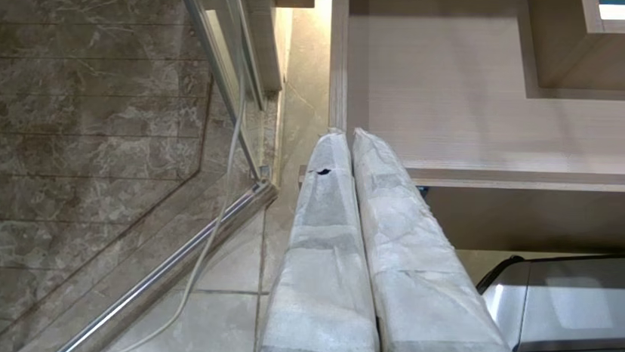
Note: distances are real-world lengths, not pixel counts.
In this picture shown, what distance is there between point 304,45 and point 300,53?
0.056 feet

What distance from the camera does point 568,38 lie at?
50.9 cm

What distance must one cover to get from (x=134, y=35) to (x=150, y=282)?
45.0 centimetres

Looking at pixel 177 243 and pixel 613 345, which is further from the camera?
pixel 177 243

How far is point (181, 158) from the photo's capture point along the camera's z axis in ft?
2.605

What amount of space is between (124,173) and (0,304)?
257 millimetres

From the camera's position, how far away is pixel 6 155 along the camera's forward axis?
0.781 m

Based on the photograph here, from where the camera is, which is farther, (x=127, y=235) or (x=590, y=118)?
(x=127, y=235)

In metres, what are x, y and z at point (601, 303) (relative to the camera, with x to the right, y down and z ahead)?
(0.298, 0.131, 0.511)

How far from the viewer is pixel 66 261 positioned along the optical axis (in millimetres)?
724

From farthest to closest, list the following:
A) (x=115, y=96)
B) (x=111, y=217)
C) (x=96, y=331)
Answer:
1. (x=115, y=96)
2. (x=111, y=217)
3. (x=96, y=331)

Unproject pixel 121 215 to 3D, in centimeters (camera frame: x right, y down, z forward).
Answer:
(-29.8, 6.1, 75.3)

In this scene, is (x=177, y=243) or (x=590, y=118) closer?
(x=590, y=118)

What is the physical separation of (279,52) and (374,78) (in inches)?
8.56

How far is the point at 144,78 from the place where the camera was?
33.26 inches

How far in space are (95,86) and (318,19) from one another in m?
0.409

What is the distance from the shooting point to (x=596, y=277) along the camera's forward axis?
0.519 meters

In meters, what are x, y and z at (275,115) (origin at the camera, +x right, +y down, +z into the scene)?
(-0.064, -0.101, 0.805)

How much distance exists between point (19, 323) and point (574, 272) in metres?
0.728

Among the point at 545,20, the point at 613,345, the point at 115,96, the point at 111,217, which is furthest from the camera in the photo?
the point at 115,96

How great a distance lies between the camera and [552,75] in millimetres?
552

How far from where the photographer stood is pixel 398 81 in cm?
58.3

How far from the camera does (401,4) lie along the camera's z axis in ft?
2.015
